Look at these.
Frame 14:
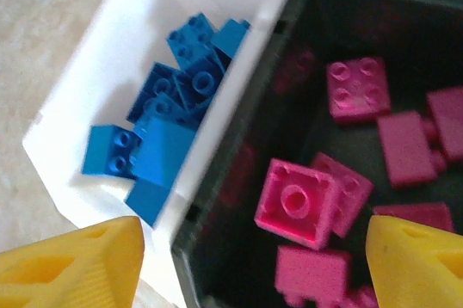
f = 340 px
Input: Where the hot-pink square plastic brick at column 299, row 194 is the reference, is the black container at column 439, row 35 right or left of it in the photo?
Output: Right.
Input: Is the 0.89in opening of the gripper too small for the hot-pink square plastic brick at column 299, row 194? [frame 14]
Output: Yes.
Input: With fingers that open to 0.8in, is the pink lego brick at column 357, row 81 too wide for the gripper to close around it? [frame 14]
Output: Yes.
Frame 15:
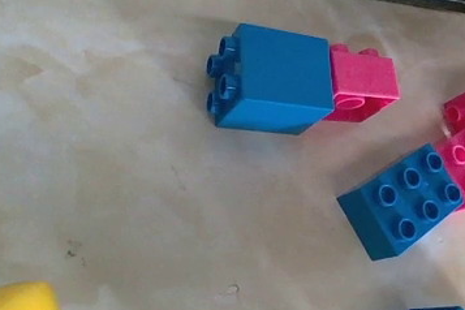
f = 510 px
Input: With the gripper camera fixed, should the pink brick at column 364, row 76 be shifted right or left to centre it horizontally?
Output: Left.
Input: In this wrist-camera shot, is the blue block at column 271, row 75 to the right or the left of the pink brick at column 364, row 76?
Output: Left.
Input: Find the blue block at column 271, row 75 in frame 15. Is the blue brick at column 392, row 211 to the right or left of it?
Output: Right.
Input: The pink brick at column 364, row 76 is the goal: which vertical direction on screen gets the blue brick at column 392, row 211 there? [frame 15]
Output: Up.
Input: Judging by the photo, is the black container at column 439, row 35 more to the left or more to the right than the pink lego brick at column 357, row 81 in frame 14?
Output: Right.
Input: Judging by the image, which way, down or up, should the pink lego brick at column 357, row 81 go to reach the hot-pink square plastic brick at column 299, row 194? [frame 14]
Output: Down.
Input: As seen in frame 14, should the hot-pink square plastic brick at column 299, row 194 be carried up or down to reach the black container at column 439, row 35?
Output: Up.
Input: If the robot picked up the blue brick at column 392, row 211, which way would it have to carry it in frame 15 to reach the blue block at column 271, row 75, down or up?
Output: Up.
